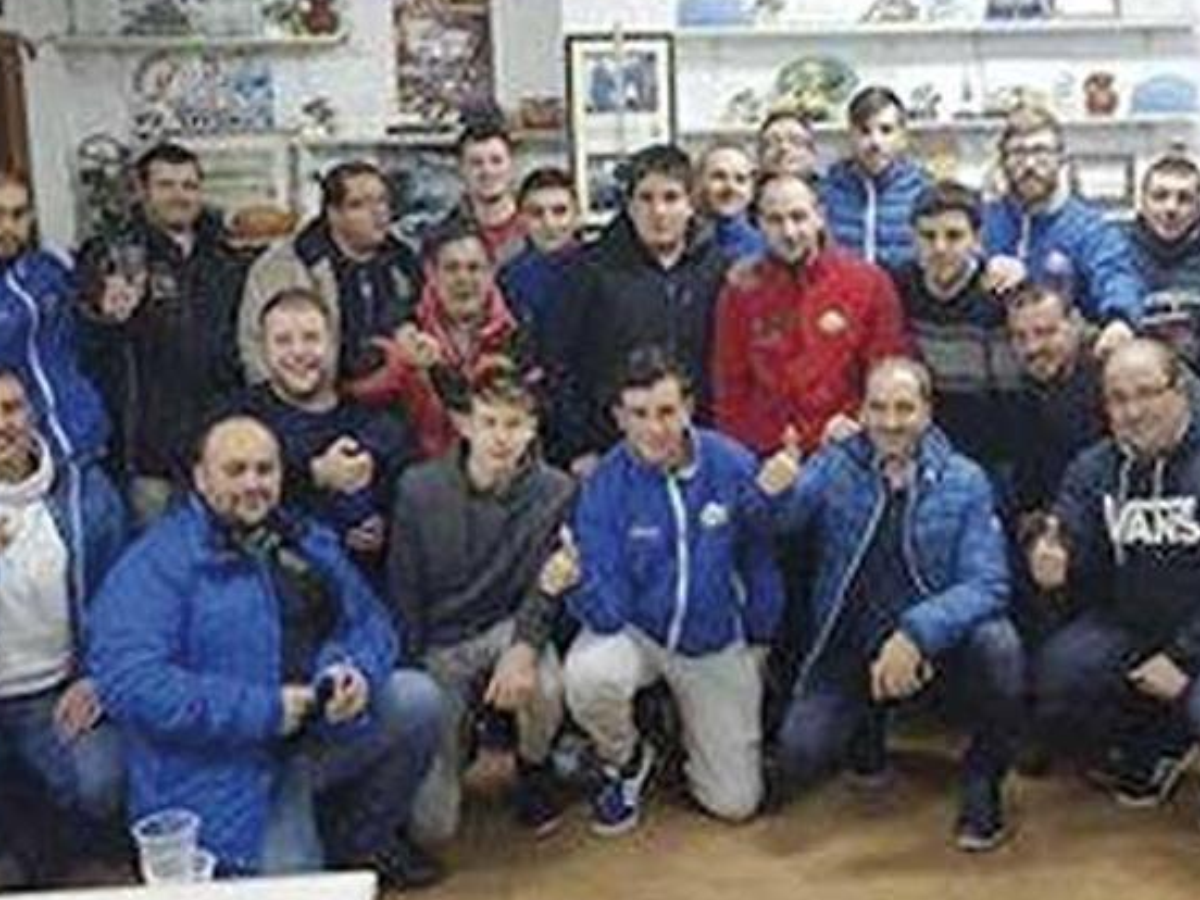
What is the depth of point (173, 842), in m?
2.25
